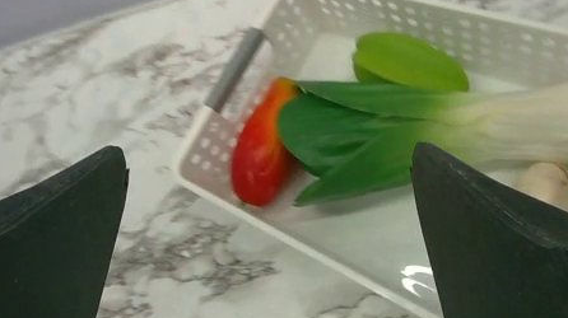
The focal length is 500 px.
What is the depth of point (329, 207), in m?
0.420
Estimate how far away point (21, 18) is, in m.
0.660
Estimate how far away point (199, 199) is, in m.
0.471
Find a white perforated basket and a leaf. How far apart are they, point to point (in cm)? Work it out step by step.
White perforated basket: at (367, 238), depth ≈ 39.8 cm
Leaf: at (390, 56), depth ≈ 40.8 cm
Gap across the image ≈ 14.7 cm
Depth gap = 40.8 − 39.8 = 1.0 cm
Total distance = √(gap across the image² + depth gap²) = √(14.7² + 1.0²) = 14.7 cm
